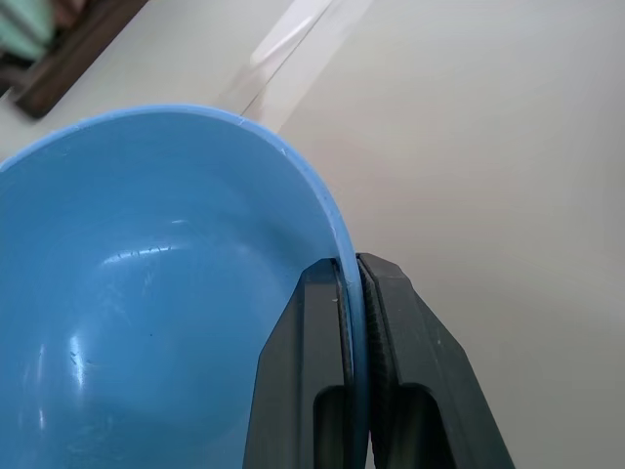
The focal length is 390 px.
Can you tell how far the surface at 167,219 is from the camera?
14.0 centimetres.
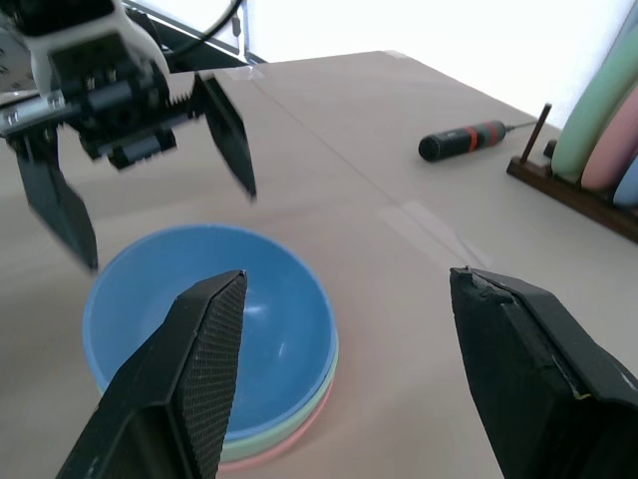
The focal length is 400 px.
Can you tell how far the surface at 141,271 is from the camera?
23.7 centimetres.
